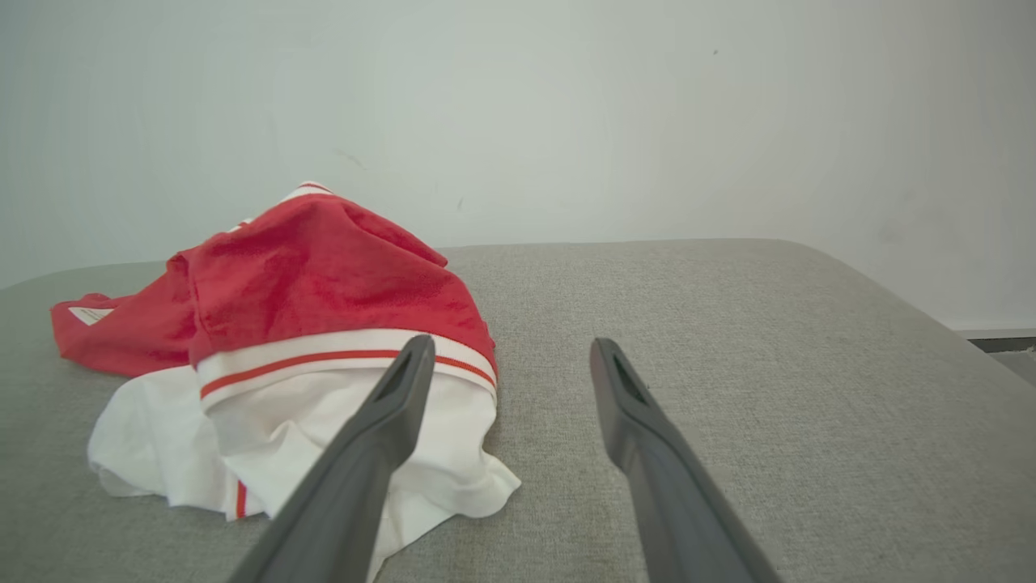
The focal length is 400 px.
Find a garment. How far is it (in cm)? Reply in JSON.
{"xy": [264, 333], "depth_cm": 16.5}
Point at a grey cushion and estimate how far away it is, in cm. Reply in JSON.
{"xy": [854, 422], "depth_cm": 21.7}
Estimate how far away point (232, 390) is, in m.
0.153
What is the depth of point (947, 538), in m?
0.164
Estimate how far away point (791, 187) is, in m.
0.621
